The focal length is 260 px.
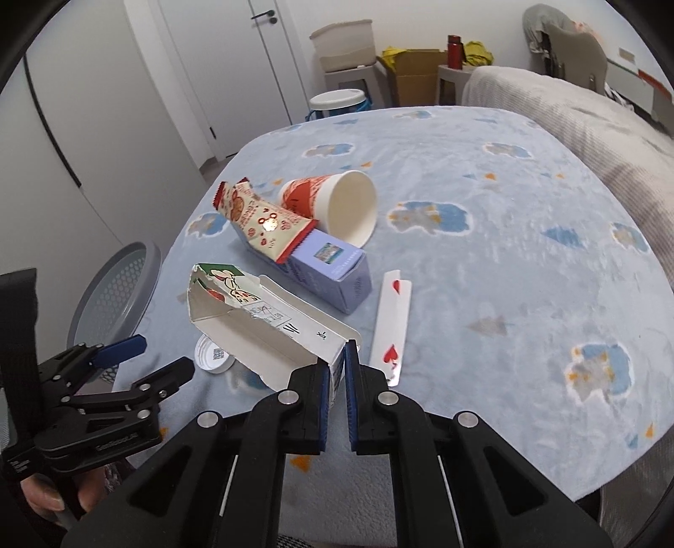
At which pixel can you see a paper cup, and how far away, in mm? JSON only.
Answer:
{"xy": [337, 207], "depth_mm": 202}

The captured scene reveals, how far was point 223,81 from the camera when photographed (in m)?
1.27

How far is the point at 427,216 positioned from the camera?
0.803ft

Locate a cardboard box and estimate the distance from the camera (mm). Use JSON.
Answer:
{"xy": [413, 76], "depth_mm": 1019}

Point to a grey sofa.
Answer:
(590, 118)

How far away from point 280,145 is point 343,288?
420 mm

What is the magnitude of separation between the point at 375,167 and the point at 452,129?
0.20 meters

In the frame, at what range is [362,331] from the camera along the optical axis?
187mm

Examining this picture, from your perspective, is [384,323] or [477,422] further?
[384,323]

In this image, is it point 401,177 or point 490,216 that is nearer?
point 490,216

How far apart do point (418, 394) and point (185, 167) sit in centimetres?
110.8

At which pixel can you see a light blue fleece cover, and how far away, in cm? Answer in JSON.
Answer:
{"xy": [506, 261], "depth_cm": 19.2}

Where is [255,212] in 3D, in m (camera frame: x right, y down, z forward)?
(-0.066, -0.056, 0.196)

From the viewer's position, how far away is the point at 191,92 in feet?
4.26

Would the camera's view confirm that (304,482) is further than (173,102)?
No

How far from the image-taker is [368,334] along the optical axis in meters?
0.18

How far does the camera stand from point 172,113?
1.24 metres

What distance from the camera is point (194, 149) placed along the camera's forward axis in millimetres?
1559

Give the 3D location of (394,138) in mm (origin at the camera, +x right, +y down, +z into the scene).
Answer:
(95, -239, 375)

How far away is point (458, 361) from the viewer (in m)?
0.15

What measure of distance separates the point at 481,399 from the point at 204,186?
1.19 meters
